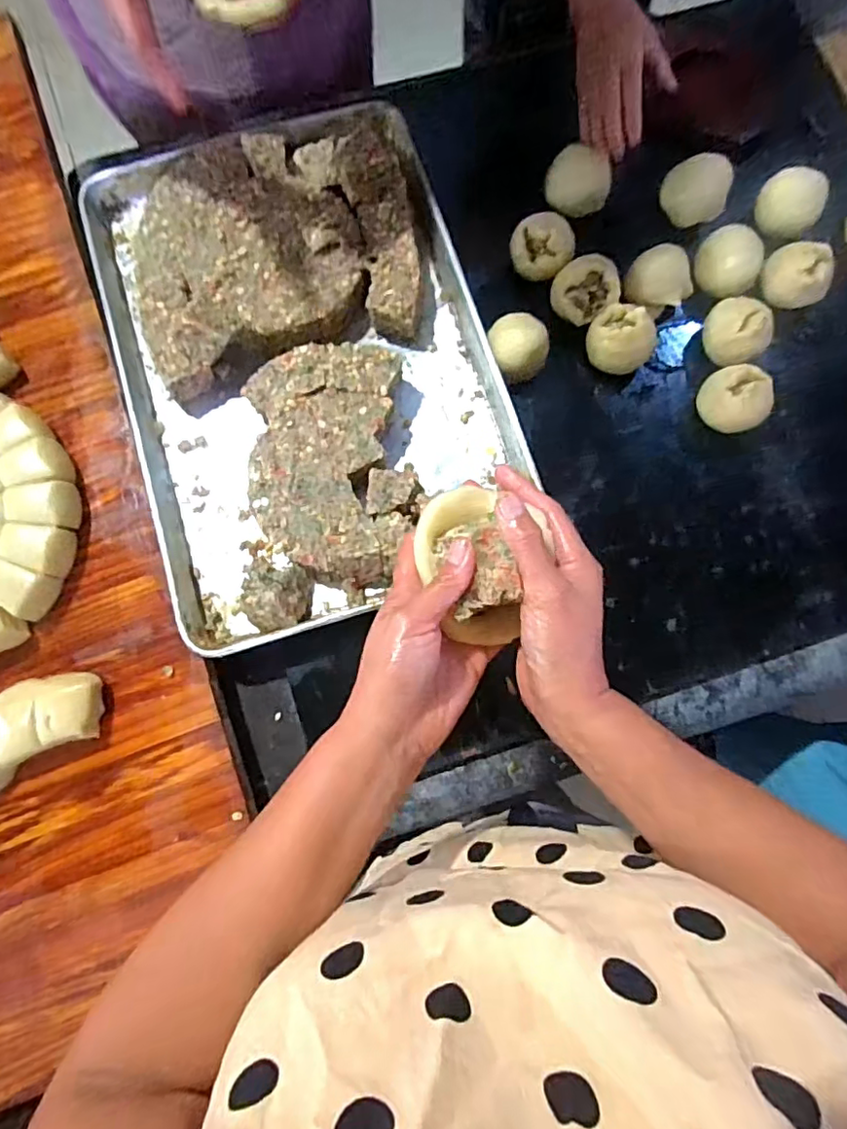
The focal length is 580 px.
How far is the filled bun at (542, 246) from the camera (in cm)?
69.3
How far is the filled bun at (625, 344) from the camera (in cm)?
66.7
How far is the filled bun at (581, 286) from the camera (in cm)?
67.4
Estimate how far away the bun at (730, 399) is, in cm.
65.3
